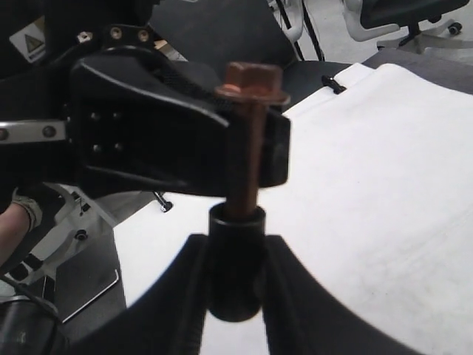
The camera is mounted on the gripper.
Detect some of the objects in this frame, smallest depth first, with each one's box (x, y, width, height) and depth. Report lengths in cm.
- white cloth: [115, 64, 358, 291], 46.7 cm
- black clamp: [321, 75, 26, 20], 69.8 cm
- office chair: [150, 0, 198, 104], 143.7 cm
- office chair: [342, 0, 131, 54], 161.6 cm

